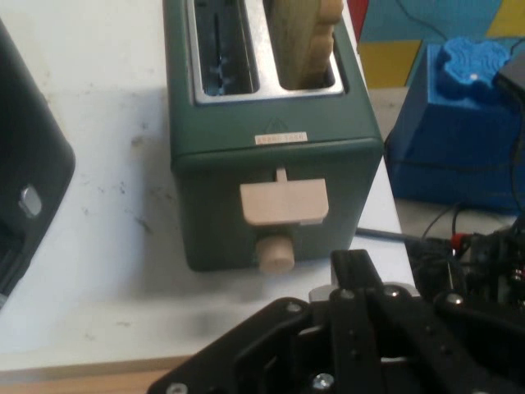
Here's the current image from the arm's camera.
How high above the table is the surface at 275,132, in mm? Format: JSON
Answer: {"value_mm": 155}
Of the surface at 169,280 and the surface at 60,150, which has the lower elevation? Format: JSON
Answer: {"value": "surface at 169,280"}
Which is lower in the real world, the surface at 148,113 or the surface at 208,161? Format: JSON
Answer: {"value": "surface at 148,113"}
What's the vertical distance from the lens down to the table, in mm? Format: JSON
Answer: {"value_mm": 379}
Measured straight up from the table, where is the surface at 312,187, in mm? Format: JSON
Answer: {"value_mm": 141}
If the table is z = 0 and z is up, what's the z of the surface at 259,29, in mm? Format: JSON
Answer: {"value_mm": 154}
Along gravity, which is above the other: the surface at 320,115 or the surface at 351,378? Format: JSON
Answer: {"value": "surface at 351,378"}
